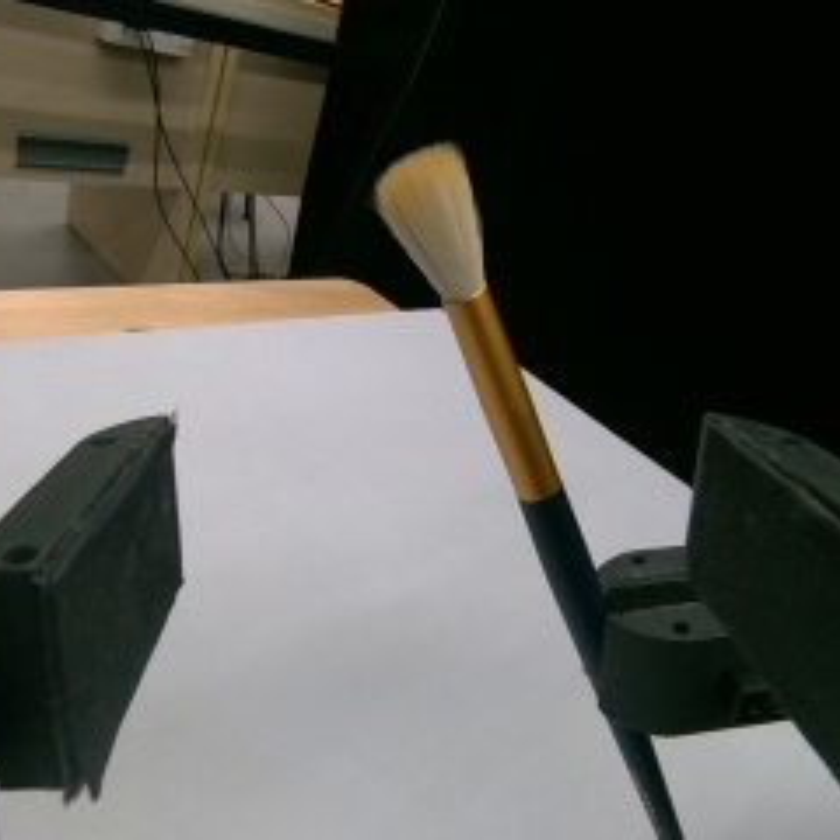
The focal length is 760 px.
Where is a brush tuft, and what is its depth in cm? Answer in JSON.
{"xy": [425, 201], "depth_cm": 9.4}
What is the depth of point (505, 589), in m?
0.355
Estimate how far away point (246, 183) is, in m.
1.718
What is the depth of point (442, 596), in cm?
33.7
